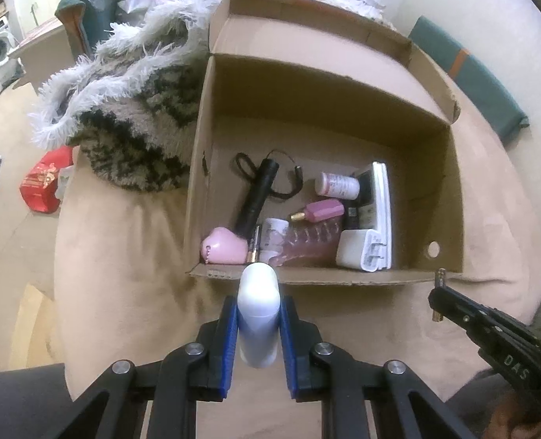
Relative to the camera, is point [80, 327] nearer than point [327, 349]? no
Of the two, point [197, 260] and point [173, 228], which is closest to the camera? Reply in plain English. Of the two, point [197, 260] and point [173, 228], the one nearest the camera is point [197, 260].
How far does the camera sit from point [334, 191]? Reply in plain English. The estimated depth of point [334, 191] from the camera is 26.1 cm.
Point [173, 228] is how far from point [80, 327]? Reply in plain English. The direct distance between point [80, 327] and point [173, 228] works out to 15.4 cm.
How far do you reckon point [197, 260] is from point [142, 50]? Reply in plain English. The vector from point [197, 260] to point [142, 50] has a length of 25.8 cm.
Distance of point [61, 272] from the lens? Reply in plain English. The camera depth at point [61, 272] is 19.6 cm.
